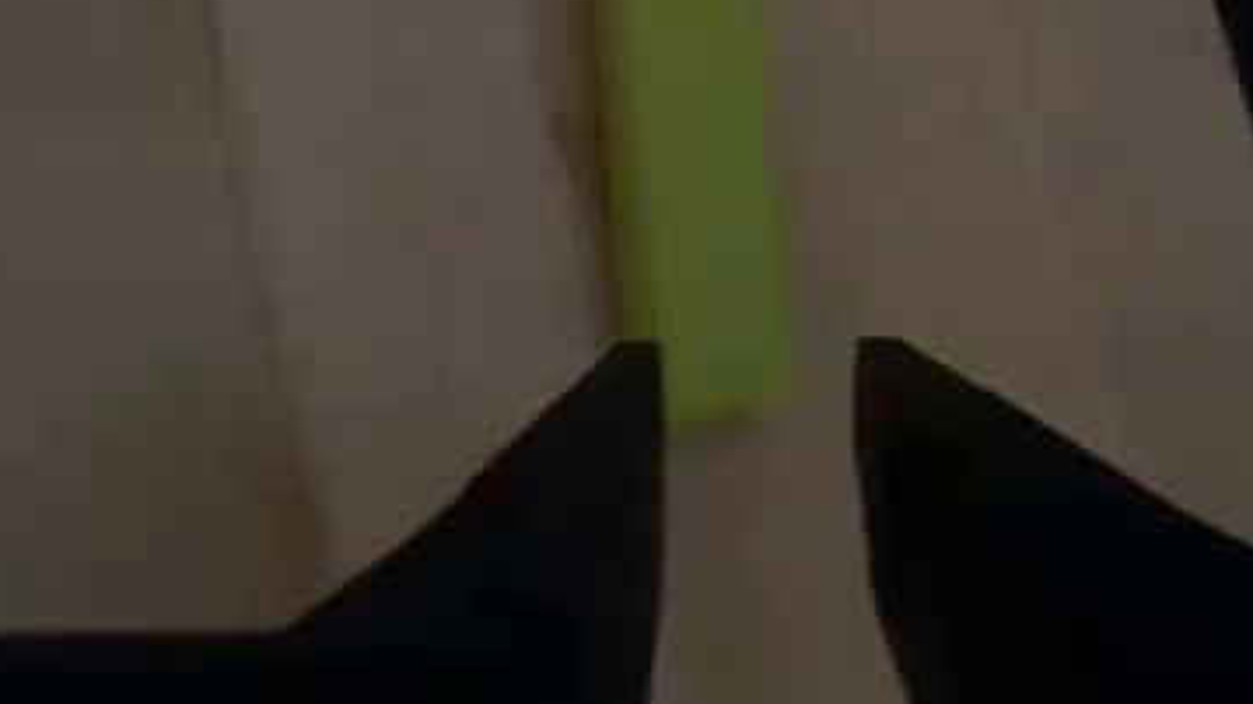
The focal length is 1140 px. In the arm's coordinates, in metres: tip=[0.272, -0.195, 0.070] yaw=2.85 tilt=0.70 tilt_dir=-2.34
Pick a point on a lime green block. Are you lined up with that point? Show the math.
Lime green block: pixel (701, 288)
Going straight down, the gripper lands at: (549, 433)
Offset right in the picture ≈ 0.020 m
Offset up in the picture ≈ 0.022 m
Picture right, in the arm's axes = (cos(yaw), sin(yaw)) = (cos(2.85), sin(2.85)) = (-0.958, 0.287)
Picture up, in the arm's axes = (-sin(yaw), cos(yaw)) = (-0.287, -0.958)
Move = offset right × picture right + offset up × picture up = 0.020 × (-0.958, 0.287) + 0.022 × (-0.287, -0.958) = (-0.025, -0.015) m
Target = tip + move = (0.272, -0.195) + (-0.025, -0.015) = (0.247, -0.210) m
Distance to move = √((-0.025)² + (-0.015)²) = 0.029 m
Lined up (within 0.02 m)? 0.029 ≥ 0.02, so no
